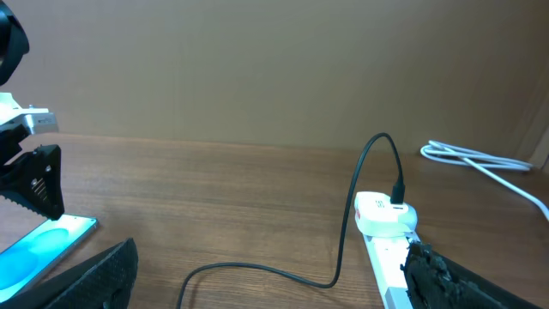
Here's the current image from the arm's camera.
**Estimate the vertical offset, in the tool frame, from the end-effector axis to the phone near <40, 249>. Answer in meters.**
Down by 0.166 m

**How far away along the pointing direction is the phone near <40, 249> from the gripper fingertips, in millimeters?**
Approximately 174 mm

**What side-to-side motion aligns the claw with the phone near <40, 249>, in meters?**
Left by 0.273 m

